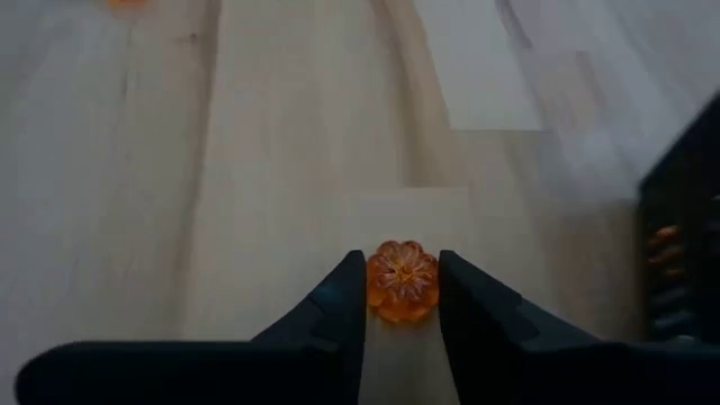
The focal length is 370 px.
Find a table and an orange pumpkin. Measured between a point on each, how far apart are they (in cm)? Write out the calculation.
Table: pixel (225, 169), depth ≈ 12.3 cm
Orange pumpkin: pixel (403, 280), depth ≈ 10.7 cm
Difference in the image plane ≈ 6.8 cm
Depth difference = 12.3 − 10.7 = 1.6 cm
Total distance = √(difference in the image plane² + depth difference²) = √(6.8² + 1.6²) = 7.0 cm
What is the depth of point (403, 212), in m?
0.12
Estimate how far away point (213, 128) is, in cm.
13.0
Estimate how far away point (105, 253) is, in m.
0.10
